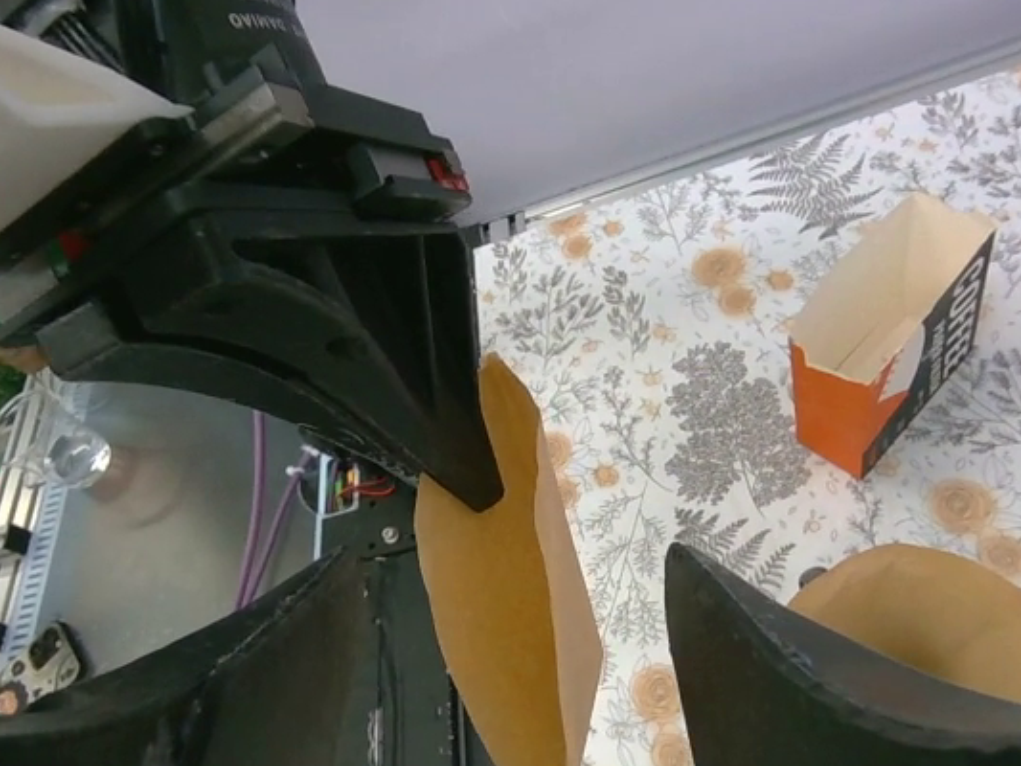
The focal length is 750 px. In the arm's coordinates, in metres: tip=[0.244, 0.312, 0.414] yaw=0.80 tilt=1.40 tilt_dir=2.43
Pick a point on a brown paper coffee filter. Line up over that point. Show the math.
Brown paper coffee filter: at (922, 606)
Going straight down, the gripper lands at: (578, 637)
Gap right in the picture: about 0.113 m
Gap up in the picture: about 0.053 m
Picture right, in the arm's axes = (cos(yaw), sin(yaw)) = (cos(0.80), sin(0.80)) = (0.697, 0.717)
Picture up, in the arm's axes = (-sin(yaw), cos(yaw)) = (-0.717, 0.697)
Move = gap right * picture right + gap up * picture up = 0.113 * (0.697, 0.717) + 0.053 * (-0.717, 0.697) = (0.041, 0.118) m
Target = tip + move = (0.244, 0.312) + (0.041, 0.118) = (0.285, 0.430) m
Distance to move = sqrt(0.041^2 + 0.118^2) = 0.125 m
Lined up before moving (within 0.02 m)? 0.125 >= 0.02, so no
